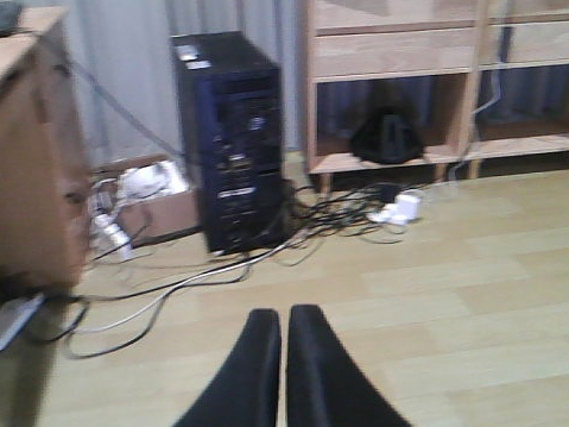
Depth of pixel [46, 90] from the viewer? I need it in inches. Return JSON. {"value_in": 61.0}
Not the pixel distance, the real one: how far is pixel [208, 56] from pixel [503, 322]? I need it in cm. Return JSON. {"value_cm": 112.4}
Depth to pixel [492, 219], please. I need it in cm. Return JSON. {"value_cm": 203.9}
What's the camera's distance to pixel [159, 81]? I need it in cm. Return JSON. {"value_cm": 224.3}
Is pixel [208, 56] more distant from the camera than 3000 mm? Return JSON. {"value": false}
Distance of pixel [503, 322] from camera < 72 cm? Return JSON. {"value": false}
